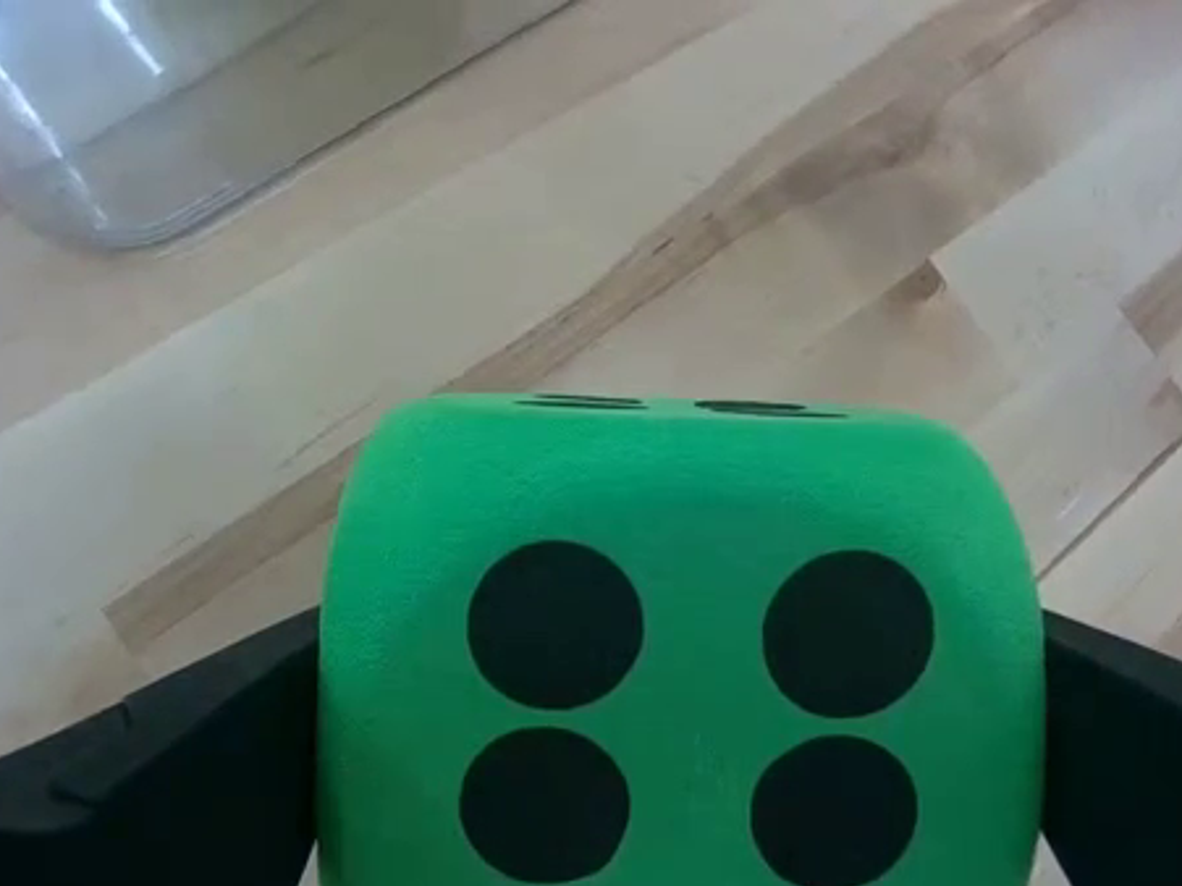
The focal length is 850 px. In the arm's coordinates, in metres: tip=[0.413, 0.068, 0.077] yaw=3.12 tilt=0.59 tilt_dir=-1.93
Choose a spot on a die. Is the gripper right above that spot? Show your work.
Die: at (680, 703)
Where the gripper would land: (675, 628)
Offset right in the picture ≈ -0.007 m
Offset up in the picture ≈ -0.008 m
Picture right, in the arm's axes = (cos(yaw), sin(yaw)) = (cos(3.12), sin(3.12)) = (-1.000, 0.022)
Picture up, in the arm's axes = (-sin(yaw), cos(yaw)) = (-0.022, -1.000)
Move = offset right × picture right + offset up × picture up = -0.007 × (-1.000, 0.022) + (-0.008) × (-0.022, -1.000) = (0.007, 0.008) m
Target = tip + move = (0.413, 0.068) + (0.007, 0.008) = (0.420, 0.076) m
Distance to move = √(0.007² + 0.008²) = 0.011 m
Lined up (within 0.02 m)? 0.011 < 0.02, so yes
